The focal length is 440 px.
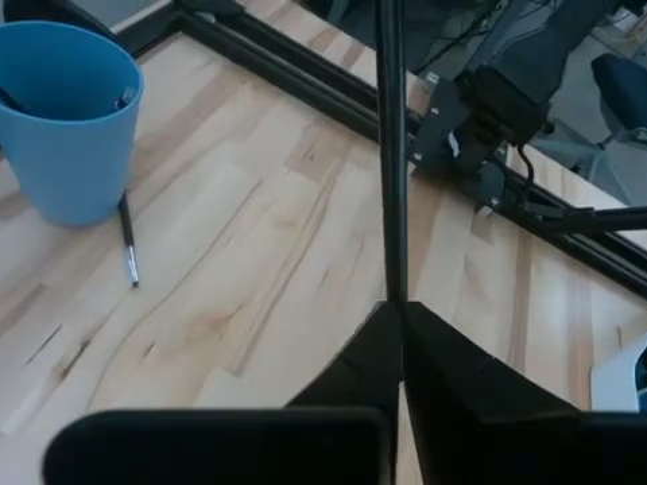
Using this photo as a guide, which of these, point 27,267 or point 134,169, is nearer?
point 27,267

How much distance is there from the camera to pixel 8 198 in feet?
1.13

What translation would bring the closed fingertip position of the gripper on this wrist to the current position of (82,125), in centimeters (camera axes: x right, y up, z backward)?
(-15.2, 8.4, -14.4)

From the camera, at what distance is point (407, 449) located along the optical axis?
33.2 centimetres

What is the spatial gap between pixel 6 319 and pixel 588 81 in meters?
3.42

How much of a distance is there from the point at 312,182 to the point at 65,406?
0.28 m

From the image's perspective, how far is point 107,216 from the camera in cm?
35.5

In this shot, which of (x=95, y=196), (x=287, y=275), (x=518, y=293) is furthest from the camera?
(x=518, y=293)

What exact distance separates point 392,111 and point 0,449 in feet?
0.97

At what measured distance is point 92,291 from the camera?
0.33m

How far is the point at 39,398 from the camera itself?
281 millimetres

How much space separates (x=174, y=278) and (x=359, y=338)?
11.60 inches

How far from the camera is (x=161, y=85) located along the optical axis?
460mm

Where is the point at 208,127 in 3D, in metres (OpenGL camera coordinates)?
(-0.113, 0.115, -0.449)

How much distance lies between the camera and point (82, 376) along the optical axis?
0.965ft

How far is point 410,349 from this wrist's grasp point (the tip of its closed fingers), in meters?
0.02

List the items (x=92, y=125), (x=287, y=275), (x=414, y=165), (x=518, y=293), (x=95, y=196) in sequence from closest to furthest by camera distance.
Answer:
(x=92, y=125) < (x=95, y=196) < (x=287, y=275) < (x=518, y=293) < (x=414, y=165)

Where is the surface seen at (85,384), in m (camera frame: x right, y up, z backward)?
(-0.151, -0.091, -0.292)

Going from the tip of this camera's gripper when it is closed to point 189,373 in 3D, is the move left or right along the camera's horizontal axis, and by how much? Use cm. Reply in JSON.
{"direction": "left", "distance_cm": 11.4}

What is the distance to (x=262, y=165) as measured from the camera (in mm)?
446

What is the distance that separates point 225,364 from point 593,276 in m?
0.47

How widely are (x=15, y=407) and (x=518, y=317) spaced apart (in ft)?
1.39

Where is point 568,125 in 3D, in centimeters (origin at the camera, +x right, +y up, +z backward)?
(140.1, 66.9, -236.8)

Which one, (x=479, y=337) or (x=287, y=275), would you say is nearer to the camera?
(x=287, y=275)

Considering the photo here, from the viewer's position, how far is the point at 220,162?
1.407ft

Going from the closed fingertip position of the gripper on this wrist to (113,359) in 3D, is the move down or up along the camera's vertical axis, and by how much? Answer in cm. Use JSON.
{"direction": "down", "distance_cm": 5.8}

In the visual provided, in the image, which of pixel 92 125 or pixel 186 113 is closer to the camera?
pixel 92 125
